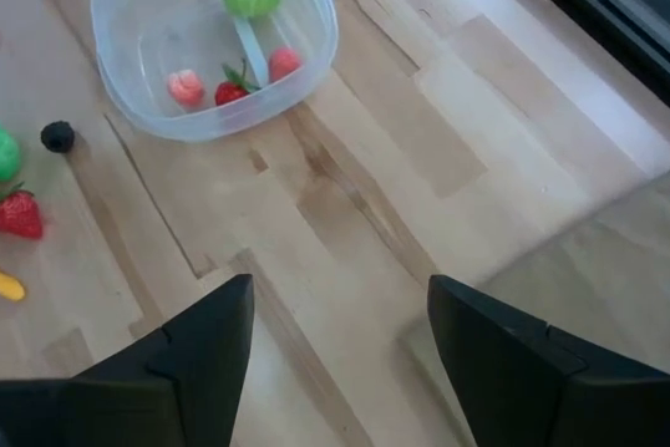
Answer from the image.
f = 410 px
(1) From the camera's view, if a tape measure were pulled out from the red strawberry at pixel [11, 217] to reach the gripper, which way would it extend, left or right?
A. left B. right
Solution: B.
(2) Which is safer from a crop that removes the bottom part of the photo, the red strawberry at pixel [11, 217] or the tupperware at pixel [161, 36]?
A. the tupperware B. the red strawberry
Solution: A.
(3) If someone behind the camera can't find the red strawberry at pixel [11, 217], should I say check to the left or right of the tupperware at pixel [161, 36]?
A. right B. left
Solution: B.
